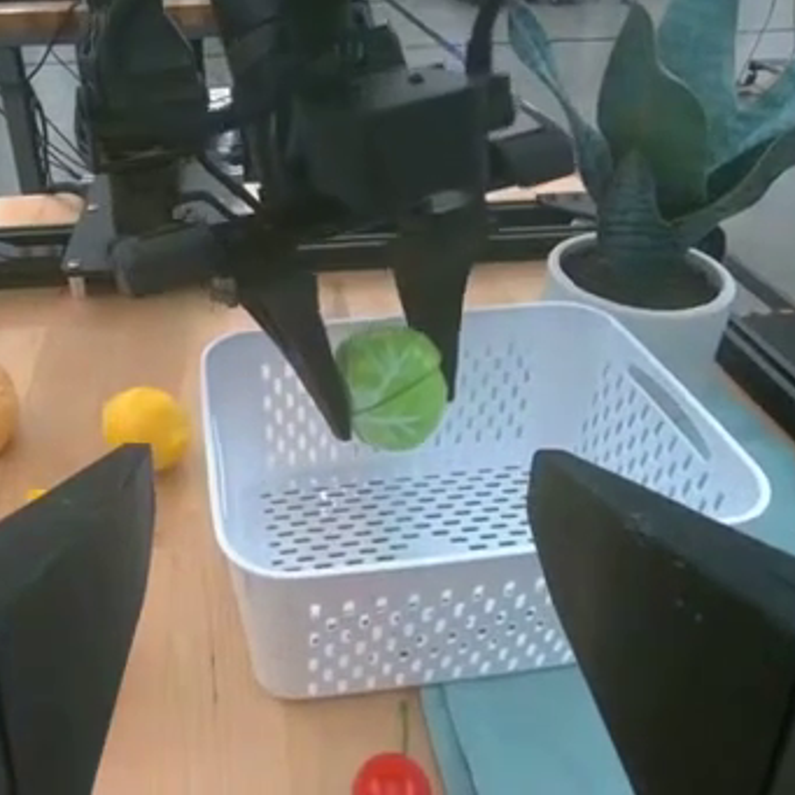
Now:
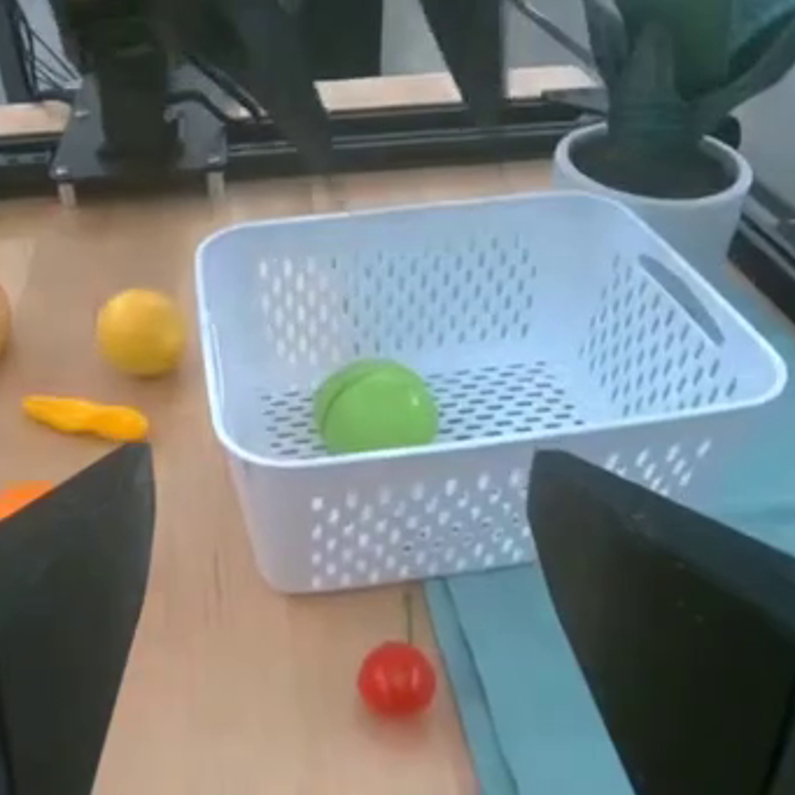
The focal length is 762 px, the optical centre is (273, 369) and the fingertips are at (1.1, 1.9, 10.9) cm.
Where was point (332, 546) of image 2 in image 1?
[329, 652]
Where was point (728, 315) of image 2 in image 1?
[713, 429]
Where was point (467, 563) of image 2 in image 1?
[463, 670]
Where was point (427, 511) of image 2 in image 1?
[423, 619]
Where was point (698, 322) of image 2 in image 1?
[685, 434]
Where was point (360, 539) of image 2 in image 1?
[357, 646]
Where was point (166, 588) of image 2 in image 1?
[163, 689]
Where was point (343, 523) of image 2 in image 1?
[340, 629]
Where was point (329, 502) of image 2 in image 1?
[327, 609]
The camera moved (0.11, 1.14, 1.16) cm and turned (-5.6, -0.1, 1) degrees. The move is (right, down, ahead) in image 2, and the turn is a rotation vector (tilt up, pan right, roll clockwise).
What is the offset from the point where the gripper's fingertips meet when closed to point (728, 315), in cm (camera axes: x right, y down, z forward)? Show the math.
In image 1: (713, 429)
Lens distortion: small
Corrected for the turn = (713, 429) rotated by (5.6, 0.1, -1) degrees = (714, 347)
Disparity in y = 347 − 315 = 32 px
Pixels from centre = 347 − 369 = -22 px
Depth = (focal length × move down − pixels from centre × move ahead) / disparity = (762 × 1.14 − (-22) × 1.16) / 32 = (868.68 − (-25.52)) / 32 = 894.2 / 32 = 27.9 cm
Right of the camera = (x − centre x) × depth / focal length = (728 − 273) × 27.9 / 762 = 16.7 cm
Down from the camera = (y − centre y) × depth / focal length = (315 − 369) × 27.9 / 762 = -2.0 cm
From the fingertips = (right, down, depth) − fingertips = (16.7, -2.0, 27.9) − (1.1, 1.9, 10.9) = (15.6, -3.9, 17.0) cm
Would the fingertips close on that exact spot? no
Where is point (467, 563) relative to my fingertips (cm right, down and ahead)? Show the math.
In image 1: (463, 670)
Lens distortion: small
Corrected for the turn = (463, 670) rotated by (5.6, 0.1, -1) degrees = (463, 584)
Disparity in y = 584 − 563 = 21 px
Pixels from centre = 584 − 369 = 215 px
Depth = (focal length × move down − pixels from centre × move ahead) / disparity = (762 × 1.14 − 215 × 1.16) / 21 = (868.68 − 249.4) / 21 = 619.28 / 21 = 29.5 cm
Right of the camera = (x − centre x) × depth / focal length = (467 − 273) × 29.5 / 762 = 7.5 cm
Down from the camera = (y − centre y) × depth / focal length = (563 − 369) × 29.5 / 762 = 7.5 cm
From the fingertips = (right, down, depth) − fingertips = (7.5, 7.5, 29.5) − (1.1, 1.9, 10.9) = (6.4, 5.6, 18.6) cm
Would the fingertips close on that exact spot? no
